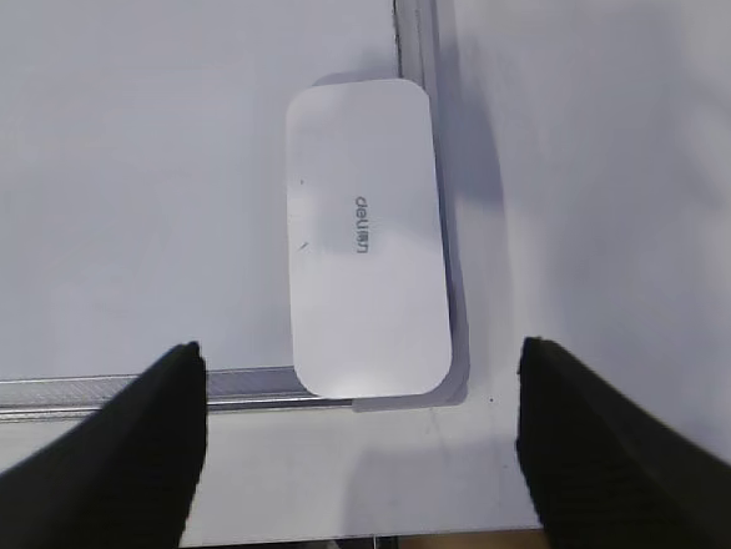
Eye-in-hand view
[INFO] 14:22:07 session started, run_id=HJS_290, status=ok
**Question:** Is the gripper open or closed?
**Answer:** The gripper is open, with its two dark fingers spread apart.

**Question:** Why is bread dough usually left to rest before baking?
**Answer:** Resting gives the yeast time to produce gas, which makes the dough rise.

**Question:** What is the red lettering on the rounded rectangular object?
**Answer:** The lettering is grey, not red; it reads "deli" with Chinese characters.

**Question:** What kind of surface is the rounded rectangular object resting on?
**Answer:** A pale, flat board with a metallic edge

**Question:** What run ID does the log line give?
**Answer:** HJS_290

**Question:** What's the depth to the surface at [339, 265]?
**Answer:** About 23.8 cm.

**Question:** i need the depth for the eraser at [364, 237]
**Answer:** About 23.9 cm.

